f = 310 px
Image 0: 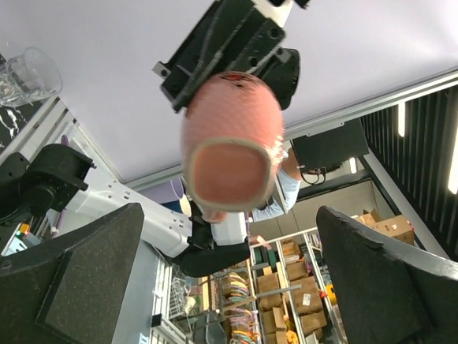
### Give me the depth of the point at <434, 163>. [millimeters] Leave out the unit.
3326

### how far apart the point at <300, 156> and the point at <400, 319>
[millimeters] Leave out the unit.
884

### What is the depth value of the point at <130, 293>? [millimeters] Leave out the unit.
717

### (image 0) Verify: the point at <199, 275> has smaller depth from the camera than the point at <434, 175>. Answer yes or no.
Yes

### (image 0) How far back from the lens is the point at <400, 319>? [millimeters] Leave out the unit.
75

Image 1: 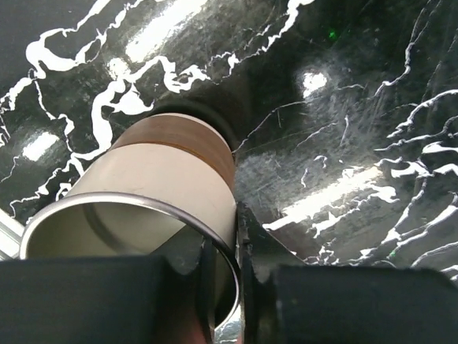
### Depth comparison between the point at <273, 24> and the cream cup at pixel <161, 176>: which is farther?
point at <273, 24>

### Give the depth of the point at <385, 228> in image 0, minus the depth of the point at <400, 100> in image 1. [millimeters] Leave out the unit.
3638

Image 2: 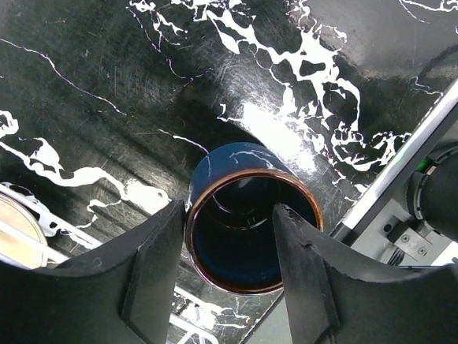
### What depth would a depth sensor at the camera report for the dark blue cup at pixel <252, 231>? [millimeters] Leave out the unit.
194

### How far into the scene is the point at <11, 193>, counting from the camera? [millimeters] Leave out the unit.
198

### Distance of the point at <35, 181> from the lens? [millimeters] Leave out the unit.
205

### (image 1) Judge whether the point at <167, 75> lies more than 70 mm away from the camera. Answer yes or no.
Yes

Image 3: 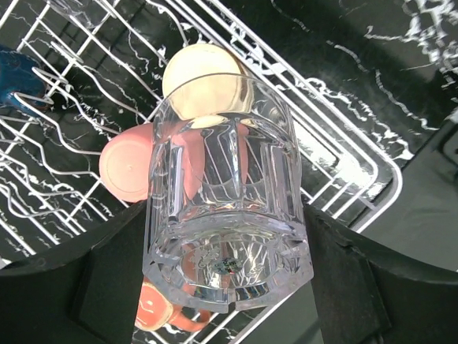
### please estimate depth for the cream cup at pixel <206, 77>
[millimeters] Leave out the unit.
153

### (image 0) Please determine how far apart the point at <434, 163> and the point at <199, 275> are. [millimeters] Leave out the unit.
3635

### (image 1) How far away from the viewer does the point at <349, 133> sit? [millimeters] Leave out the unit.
160

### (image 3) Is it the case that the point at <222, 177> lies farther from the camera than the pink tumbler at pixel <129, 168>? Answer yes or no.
No

